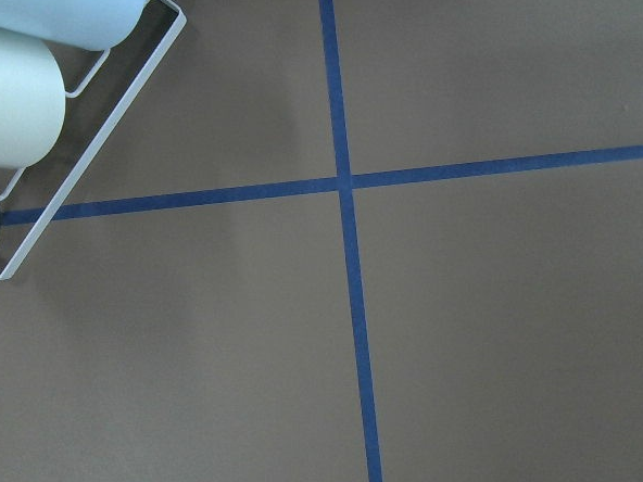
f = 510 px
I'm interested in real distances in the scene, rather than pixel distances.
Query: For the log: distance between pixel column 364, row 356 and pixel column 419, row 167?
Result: Around 141 mm.
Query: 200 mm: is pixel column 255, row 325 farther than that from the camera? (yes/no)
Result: Yes.
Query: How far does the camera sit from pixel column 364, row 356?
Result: Looks like 364 mm.
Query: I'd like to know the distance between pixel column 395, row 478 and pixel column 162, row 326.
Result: Just about 202 mm.
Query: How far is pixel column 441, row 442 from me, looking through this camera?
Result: About 368 mm from the camera.
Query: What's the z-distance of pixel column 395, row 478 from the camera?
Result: Maybe 367 mm.
